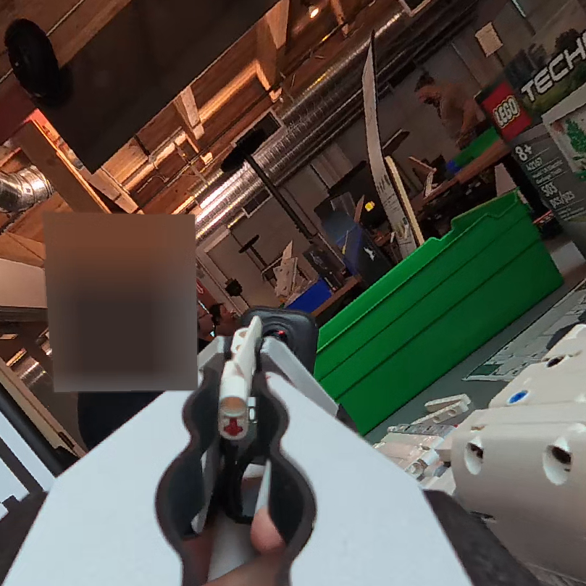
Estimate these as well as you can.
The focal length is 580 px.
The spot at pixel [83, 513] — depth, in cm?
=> 8.2 cm.
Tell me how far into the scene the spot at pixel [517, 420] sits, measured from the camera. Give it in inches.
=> Approximately 6.2 in.
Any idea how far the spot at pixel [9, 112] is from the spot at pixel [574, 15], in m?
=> Around 4.272 m, point to point.
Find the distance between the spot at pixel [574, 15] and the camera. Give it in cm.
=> Close to 44.8 cm.
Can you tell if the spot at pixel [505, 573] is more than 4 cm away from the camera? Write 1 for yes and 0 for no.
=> 1
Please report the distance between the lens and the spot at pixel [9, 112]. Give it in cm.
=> I'd estimate 407.5 cm.
